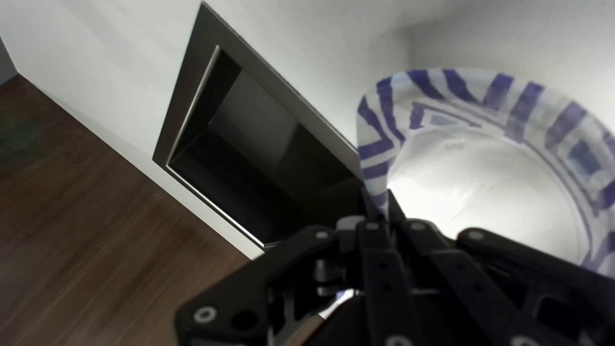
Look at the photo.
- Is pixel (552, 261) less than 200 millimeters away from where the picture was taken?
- yes
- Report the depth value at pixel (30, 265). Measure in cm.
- Around 40.1 centimeters.
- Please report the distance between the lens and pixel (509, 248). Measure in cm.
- Maybe 11.3 centimeters.
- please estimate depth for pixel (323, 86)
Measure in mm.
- 179 millimeters or so.
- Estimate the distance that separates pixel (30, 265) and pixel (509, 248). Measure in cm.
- I get 48.5 centimeters.
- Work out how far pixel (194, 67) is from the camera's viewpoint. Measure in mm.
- It's about 226 millimeters away.
